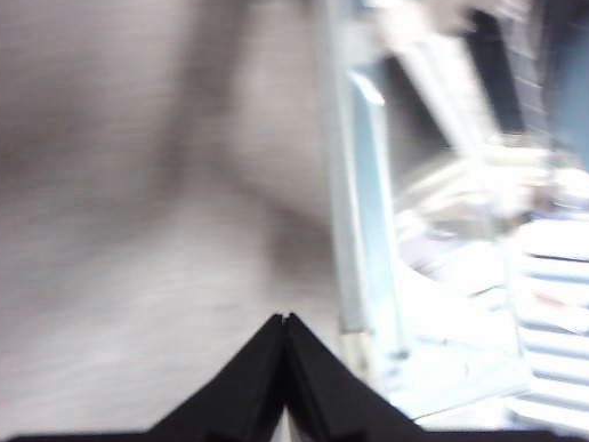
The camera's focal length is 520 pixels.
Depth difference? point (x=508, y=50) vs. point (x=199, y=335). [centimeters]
6.9 cm
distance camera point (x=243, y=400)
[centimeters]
8.7 cm
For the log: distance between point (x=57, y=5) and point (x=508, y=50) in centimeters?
21.3 cm
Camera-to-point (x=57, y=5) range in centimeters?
13.5 cm
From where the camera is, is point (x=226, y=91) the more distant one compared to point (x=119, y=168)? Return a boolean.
True
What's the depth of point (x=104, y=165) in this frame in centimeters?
15.2 cm
